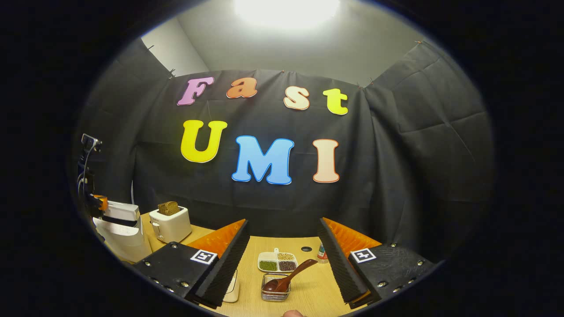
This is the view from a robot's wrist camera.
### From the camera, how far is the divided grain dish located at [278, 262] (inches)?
17.0in, roughly.

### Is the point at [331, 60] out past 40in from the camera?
Yep.

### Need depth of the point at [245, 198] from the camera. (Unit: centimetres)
Roughly 76.8cm from the viewpoint.

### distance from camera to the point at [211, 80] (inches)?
Its depth is about 33.9in.

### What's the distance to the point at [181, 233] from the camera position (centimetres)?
Around 46.6cm.

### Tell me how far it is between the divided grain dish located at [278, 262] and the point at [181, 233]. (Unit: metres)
Approximately 0.474m.

